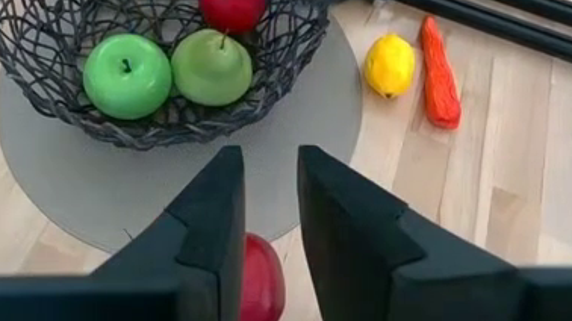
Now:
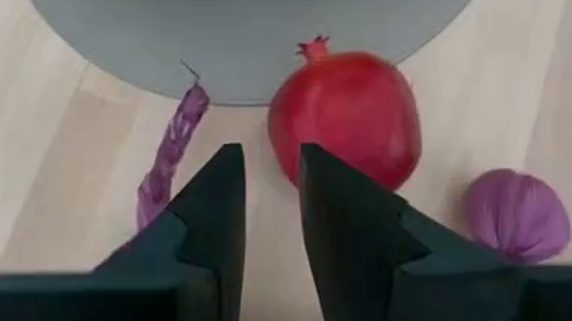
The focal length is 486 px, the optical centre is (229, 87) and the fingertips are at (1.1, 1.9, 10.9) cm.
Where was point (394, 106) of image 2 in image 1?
[266, 273]
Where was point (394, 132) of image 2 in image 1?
[265, 293]
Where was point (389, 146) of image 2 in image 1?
[261, 303]
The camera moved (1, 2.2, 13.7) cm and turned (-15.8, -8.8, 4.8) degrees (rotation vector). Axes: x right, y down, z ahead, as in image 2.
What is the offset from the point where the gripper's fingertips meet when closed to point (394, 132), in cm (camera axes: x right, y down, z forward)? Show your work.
Match in image 1: (265, 293)
Lens distortion: small
With the camera's turn undone = (265, 293) rotated by (15.8, 8.8, -4.8) degrees = (347, 145)
Disparity in x = 347 - 394 = -47 px
Pixels from centre = 347 - 229 = 118 px
Depth = (focal length × move right - pixels from centre × move ahead) / disparity = (486 × 1 - 118 × 13.7) / (-47) = (486 - 1616.6) / (-47) = -1130.6 / (-47) = 24.1 cm
Right of the camera = (x - centre x) × depth / focal length = (394 - 229) × 24.1 / 486 = 8.2 cm
Down from the camera = (y - centre y) × depth / focal length = (132 - 87) × 24.1 / 486 = 2.2 cm
From the fingertips = (right, down, depth) - fingertips = (8.2, 2.2, 24.1) - (1.1, 1.9, 10.9) = (7.1, 0.3, 13.2) cm
Between the fingers? no
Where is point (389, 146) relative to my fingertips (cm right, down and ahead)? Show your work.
Match in image 1: (261, 303)
Lens distortion: small
With the camera's turn undone = (261, 303) rotated by (15.8, 8.8, -4.8) degrees = (344, 154)
Disparity in x = 344 - 389 = -45 px
Pixels from centre = 344 - 229 = 115 px
Depth = (focal length × move right - pixels from centre × move ahead) / disparity = (486 × 1 - 115 × 13.7) / (-45) = (486 - 1575.5) / (-45) = -1089.5 / (-45) = 24.2 cm
Right of the camera = (x - centre x) × depth / focal length = (389 - 229) × 24.2 / 486 = 8.0 cm
Down from the camera = (y - centre y) × depth / focal length = (146 - 87) × 24.2 / 486 = 2.9 cm
From the fingertips = (right, down, depth) - fingertips = (8.0, 2.9, 24.2) - (1.1, 1.9, 10.9) = (6.9, 1.0, 13.3) cm
Between the fingers? no
